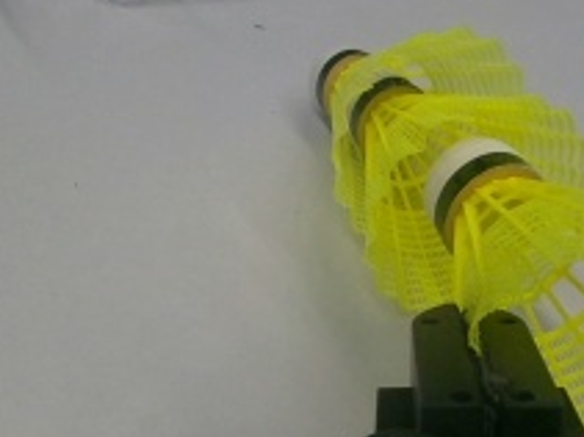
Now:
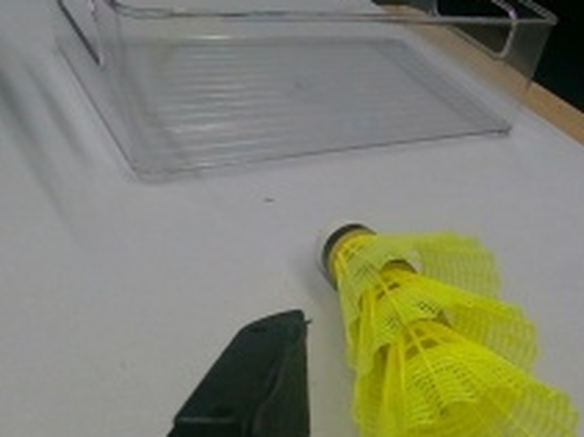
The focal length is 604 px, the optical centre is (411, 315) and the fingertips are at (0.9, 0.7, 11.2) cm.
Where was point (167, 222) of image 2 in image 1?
[140, 45]
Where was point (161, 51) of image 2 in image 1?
out of view
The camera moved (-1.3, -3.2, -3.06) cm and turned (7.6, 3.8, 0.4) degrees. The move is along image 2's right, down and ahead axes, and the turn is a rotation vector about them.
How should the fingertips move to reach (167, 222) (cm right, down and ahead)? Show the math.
In image 1: (140, 45)
Lens distortion: small
Without the rotation = (140, 45) rotated by (-7.6, -3.8, -0.4) degrees = (103, 131)
Parallax in y = 131 − 222 = -91 px
Pixels from centre = 131 − 315 = -184 px
Depth = (focal length × move down − pixels from centre × move ahead) / parallax = (604 × (-3.2) − (-184) × (-3.06)) / (-91) = (-1932.8 − 563.04) / (-91) = -2495.84 / (-91) = 27.4 cm
Right of the camera = (x − centre x) × depth / focal length = (167 − 411) × 27.4 / 604 = -11.1 cm
Down from the camera = (y − centre y) × depth / focal length = (222 − 315) × 27.4 / 604 = -4.2 cm
Offset = (right, down, depth) − fingertips = (-11.1, -4.2, 27.4) − (0.9, 0.7, 11.2) = (-12.0, -4.9, 16.2) cm
Would closing now pinch that exact spot? no
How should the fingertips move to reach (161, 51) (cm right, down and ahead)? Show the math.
In image 1: out of view, so can't triangulate
Depth by eye ≈ 24.7 cm
Right of the camera = (x − centre x) × depth / focal length = (161 − 411) × 24.7 / 604 = -10.2 cm
Down from the camera = (y − centre y) × depth / focal length = (51 − 315) × 24.7 / 604 = -10.8 cm
Offset = (right, down, depth) − fingertips = (-10.2, -10.8, 24.7) − (0.9, 0.7, 11.2) = (-11.1, -11.5, 13.5) cm
Would closing now pinch that exact spot? no
